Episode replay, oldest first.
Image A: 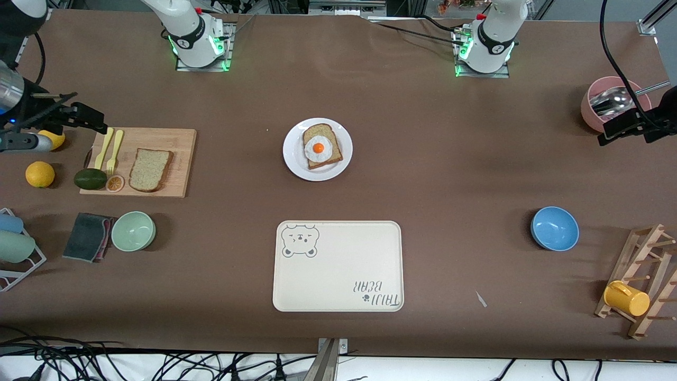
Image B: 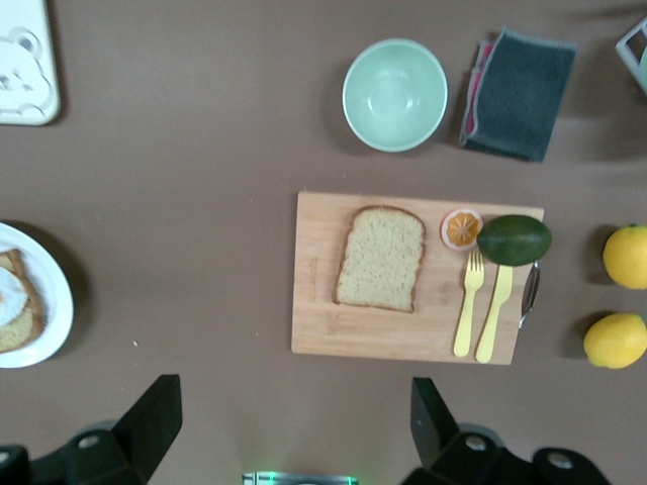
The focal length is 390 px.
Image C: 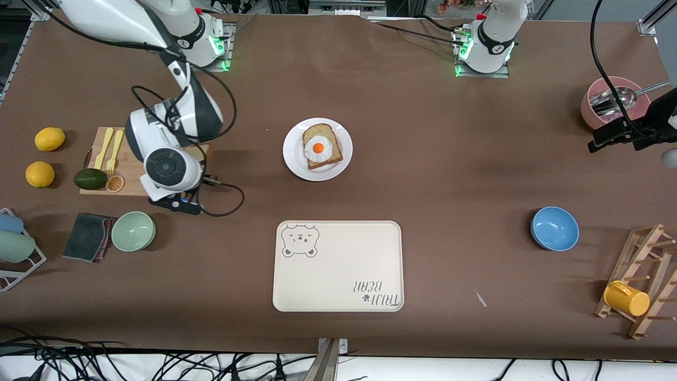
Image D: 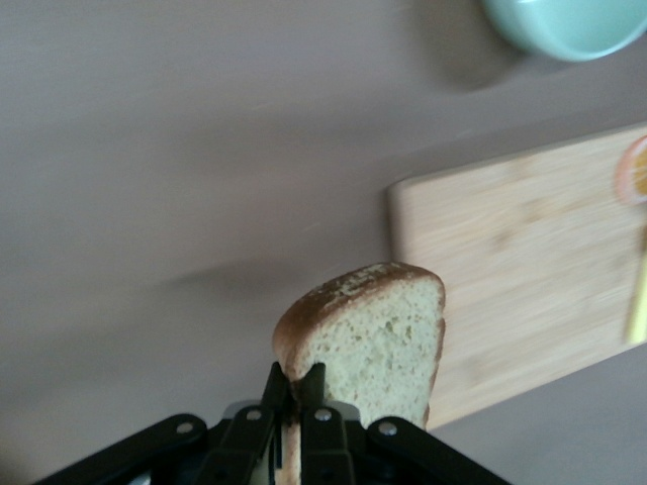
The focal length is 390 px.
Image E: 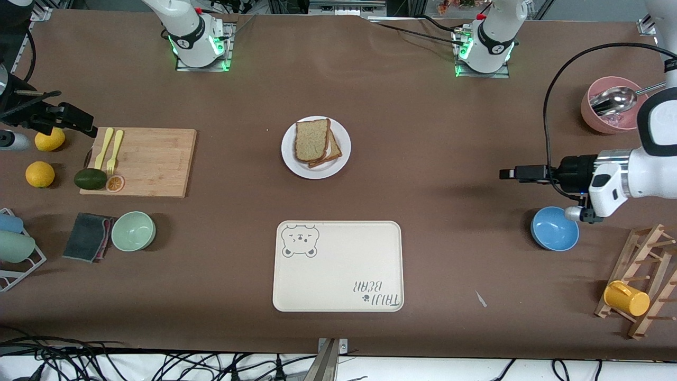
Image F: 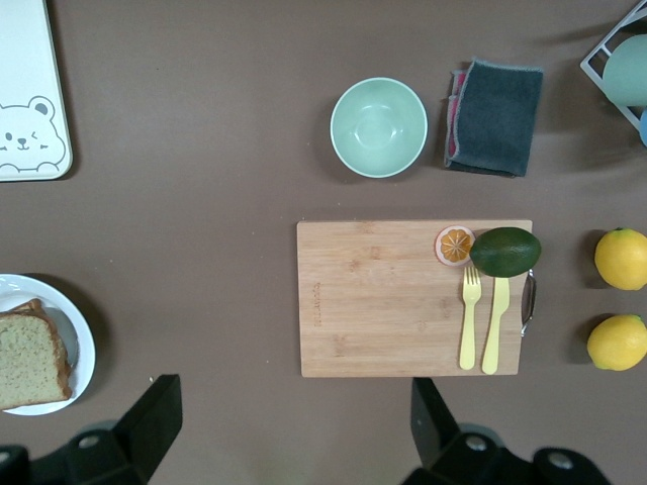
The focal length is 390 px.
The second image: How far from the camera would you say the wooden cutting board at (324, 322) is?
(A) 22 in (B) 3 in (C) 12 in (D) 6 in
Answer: (A)
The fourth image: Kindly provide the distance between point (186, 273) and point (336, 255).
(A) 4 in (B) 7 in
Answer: (A)
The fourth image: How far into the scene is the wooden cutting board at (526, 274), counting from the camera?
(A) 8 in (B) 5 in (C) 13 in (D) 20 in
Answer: (C)
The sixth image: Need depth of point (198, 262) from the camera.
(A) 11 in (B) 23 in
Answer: (B)
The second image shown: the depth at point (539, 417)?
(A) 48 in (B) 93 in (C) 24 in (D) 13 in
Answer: (C)
